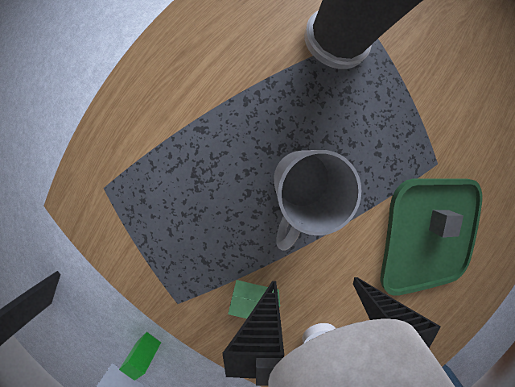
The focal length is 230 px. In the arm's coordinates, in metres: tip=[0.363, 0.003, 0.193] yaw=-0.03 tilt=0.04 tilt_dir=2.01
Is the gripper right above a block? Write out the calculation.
Block: pixel (246, 298)
Where the gripper would land: (294, 224)
Offset right in the picture ~ -0.061 m
Offset up in the picture ~ -0.090 m
Picture right, in the arm's axes = (cos(yaw), sin(yaw)) = (cos(-0.03), sin(-0.03)) = (1.000, -0.030)
Picture up, in the arm's axes = (-sin(yaw), cos(yaw)) = (0.030, 1.000)
Move = offset right * picture right + offset up * picture up = -0.061 * (1.000, -0.030) + (-0.090) * (0.030, 1.000) = (-0.064, -0.088) m
Goal = tip + move = (0.363, 0.003) + (-0.064, -0.088) = (0.299, -0.085) m
Length of the move = sqrt((-0.064)**2 + (-0.088)**2) = 0.109 m
Lined up (within 0.02 m)? 0.109 >= 0.02, so no
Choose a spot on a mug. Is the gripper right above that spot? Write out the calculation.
Mug: pixel (315, 193)
Where the gripper would land: (294, 224)
Offset right in the picture ~ 0.024 m
Offset up in the picture ~ 0.043 m
Picture right, in the arm's axes = (cos(yaw), sin(yaw)) = (cos(-0.03), sin(-0.03)) = (1.000, -0.030)
Picture up, in the arm's axes = (-sin(yaw), cos(yaw)) = (0.030, 1.000)
Move = offset right * picture right + offset up * picture up = 0.024 * (1.000, -0.030) + 0.043 * (0.030, 1.000) = (0.025, 0.042) m
Goal = tip + move = (0.363, 0.003) + (0.025, 0.042) = (0.388, 0.045) m
Length of the move = sqrt(0.025**2 + 0.042**2) = 0.049 m
Lined up (within 0.02 m)? 0.049 >= 0.02, so no
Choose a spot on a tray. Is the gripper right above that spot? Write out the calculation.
Tray: pixel (418, 244)
Where the gripper would land: (294, 224)
Offset right in the picture ~ 0.202 m
Offset up in the picture ~ -0.035 m
Picture right, in the arm's axes = (cos(yaw), sin(yaw)) = (cos(-0.03), sin(-0.03)) = (1.000, -0.030)
Picture up, in the arm's axes = (-sin(yaw), cos(yaw)) = (0.030, 1.000)
Move = offset right * picture right + offset up * picture up = 0.202 * (1.000, -0.030) + (-0.035) * (0.030, 1.000) = (0.201, -0.041) m
Goal = tip + move = (0.363, 0.003) + (0.201, -0.041) = (0.564, -0.038) m
Length of the move = sqrt(0.201**2 + (-0.041)**2) = 0.205 m
Lined up (within 0.02 m)? 0.205 >= 0.02, so no
